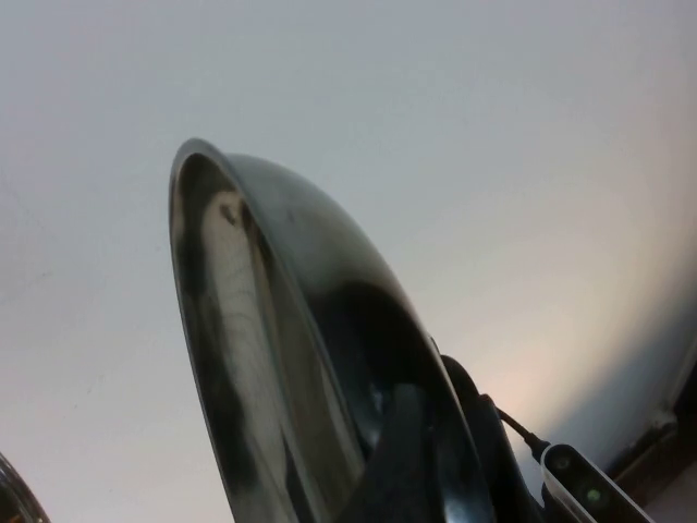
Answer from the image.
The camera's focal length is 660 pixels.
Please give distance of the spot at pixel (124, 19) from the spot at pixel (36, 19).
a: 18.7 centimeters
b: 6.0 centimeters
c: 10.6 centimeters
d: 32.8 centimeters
b

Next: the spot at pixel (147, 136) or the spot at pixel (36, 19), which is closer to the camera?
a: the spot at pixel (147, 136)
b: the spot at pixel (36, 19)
b

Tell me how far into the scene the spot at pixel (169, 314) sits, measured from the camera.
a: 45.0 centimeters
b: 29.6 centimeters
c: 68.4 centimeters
c

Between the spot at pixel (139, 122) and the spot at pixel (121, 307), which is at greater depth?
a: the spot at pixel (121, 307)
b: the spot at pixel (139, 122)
a

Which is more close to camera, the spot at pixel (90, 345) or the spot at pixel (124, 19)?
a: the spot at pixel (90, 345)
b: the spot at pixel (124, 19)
b

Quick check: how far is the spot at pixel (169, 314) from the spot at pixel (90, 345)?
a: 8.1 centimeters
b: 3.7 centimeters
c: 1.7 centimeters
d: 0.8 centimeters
a

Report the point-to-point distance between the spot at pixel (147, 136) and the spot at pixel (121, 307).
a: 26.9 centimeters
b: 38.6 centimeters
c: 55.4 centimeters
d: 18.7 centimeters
d

